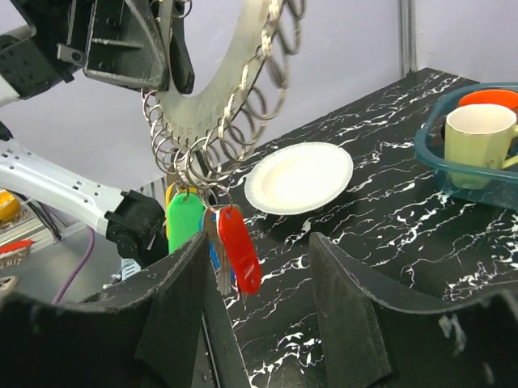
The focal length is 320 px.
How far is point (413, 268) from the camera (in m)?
0.429
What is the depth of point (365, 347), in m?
0.070
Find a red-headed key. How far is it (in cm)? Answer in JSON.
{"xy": [235, 236], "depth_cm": 15.8}
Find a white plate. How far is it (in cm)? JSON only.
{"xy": [299, 178], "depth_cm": 62.8}
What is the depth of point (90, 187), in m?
0.485
